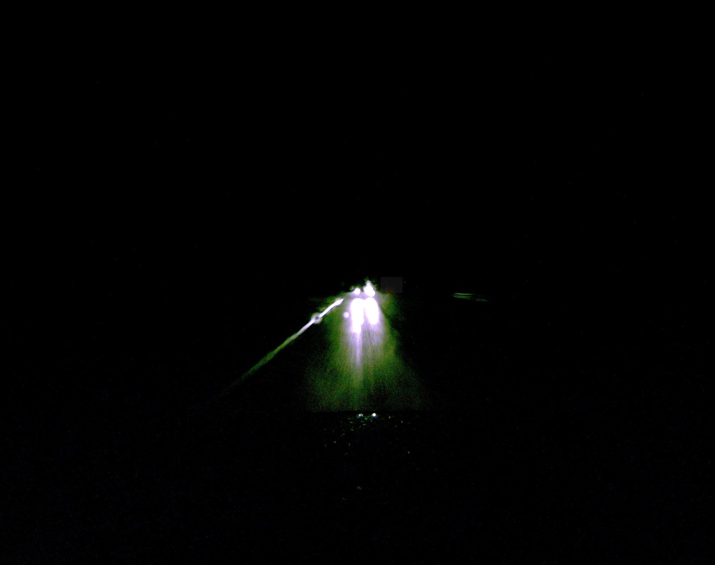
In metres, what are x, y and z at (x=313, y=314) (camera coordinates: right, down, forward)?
(-2.23, 1.44, 12.44)

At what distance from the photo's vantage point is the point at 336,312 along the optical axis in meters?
14.8

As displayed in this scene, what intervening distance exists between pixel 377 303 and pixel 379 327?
11.3m

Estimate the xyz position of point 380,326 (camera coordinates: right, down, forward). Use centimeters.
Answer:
(83, 157, 958)

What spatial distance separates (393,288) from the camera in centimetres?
4067

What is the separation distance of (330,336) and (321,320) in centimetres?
363

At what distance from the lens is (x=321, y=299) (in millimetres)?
21699

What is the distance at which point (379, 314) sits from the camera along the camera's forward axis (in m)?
13.3

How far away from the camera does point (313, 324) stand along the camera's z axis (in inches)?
402

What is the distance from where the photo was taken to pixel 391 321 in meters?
10.7

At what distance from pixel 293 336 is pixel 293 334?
0.26 ft

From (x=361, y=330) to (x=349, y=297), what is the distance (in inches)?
831

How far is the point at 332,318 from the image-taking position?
1218 cm

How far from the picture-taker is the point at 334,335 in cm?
833

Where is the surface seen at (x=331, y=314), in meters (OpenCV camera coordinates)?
(-1.50, 1.60, 13.80)

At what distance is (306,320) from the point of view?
10.1 metres
